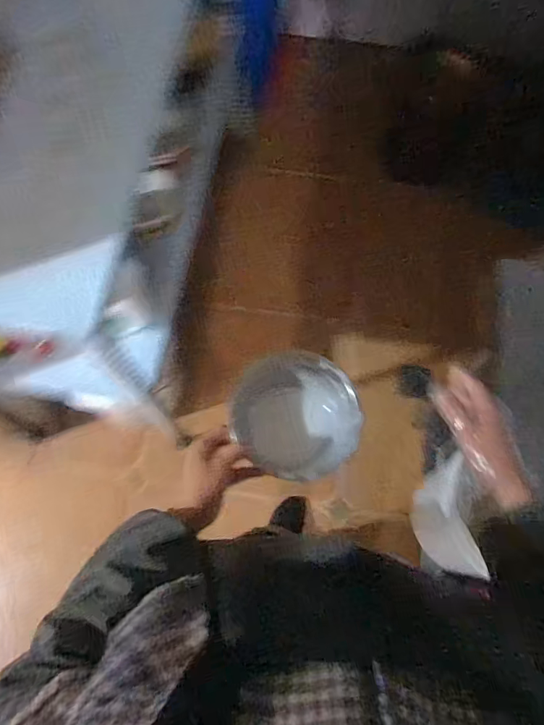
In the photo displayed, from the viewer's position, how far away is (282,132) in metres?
1.552

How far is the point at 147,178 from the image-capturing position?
1187 mm

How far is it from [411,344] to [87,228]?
3.265 feet

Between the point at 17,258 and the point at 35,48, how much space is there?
1.367 ft

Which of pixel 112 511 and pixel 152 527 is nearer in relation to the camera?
pixel 152 527

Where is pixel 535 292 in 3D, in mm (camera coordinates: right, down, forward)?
(556, -147, 1063)

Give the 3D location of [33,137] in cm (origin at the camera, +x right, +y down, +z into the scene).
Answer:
(-49.7, -47.0, 105.1)

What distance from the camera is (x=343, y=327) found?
1676 mm

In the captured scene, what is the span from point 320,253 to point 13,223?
35.92 inches

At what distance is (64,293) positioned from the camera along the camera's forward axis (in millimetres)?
1162

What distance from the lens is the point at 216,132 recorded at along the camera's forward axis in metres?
1.465

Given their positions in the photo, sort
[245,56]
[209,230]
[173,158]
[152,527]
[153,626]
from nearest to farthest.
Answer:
[153,626], [152,527], [173,158], [245,56], [209,230]

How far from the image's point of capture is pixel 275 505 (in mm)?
1476

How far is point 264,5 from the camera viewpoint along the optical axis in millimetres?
1369

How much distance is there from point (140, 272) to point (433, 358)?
0.920 metres

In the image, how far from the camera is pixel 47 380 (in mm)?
1261

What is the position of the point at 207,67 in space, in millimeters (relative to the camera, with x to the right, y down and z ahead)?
(-177, -806, 1378)

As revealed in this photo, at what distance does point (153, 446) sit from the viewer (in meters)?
1.528

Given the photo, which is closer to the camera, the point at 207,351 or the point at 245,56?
the point at 245,56

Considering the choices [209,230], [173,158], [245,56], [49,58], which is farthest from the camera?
[209,230]

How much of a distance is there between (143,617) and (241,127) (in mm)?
1456

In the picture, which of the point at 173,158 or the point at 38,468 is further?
the point at 38,468

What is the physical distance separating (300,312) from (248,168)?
48.4 cm
